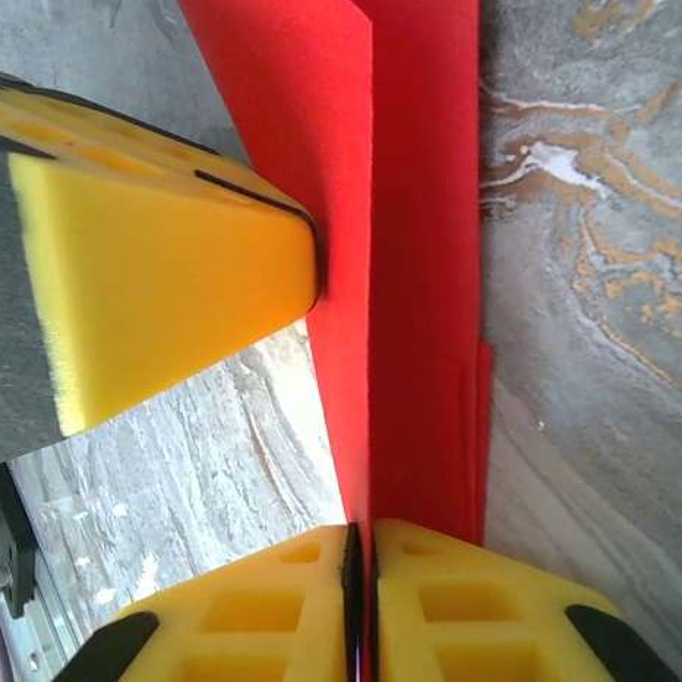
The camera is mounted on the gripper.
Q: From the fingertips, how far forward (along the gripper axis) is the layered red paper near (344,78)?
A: About 2.3 cm along the axis.
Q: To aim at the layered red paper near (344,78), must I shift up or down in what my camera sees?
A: The answer is up.
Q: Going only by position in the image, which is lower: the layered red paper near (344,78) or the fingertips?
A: The fingertips are lower in the image.
